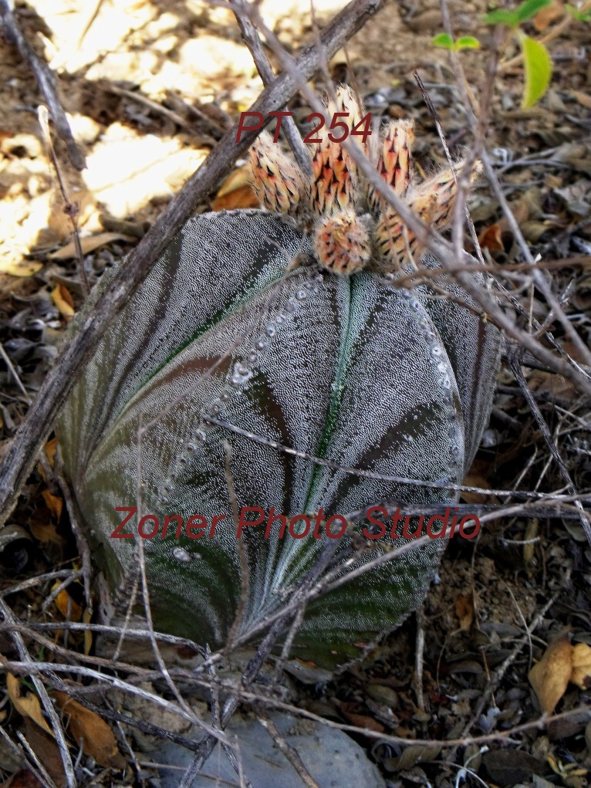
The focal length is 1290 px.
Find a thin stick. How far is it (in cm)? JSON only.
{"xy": [239, 548], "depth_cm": 44.8}
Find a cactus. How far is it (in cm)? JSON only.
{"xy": [273, 400], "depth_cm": 46.4}
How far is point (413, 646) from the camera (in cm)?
57.2
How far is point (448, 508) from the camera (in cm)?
48.1
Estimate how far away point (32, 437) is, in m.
0.490
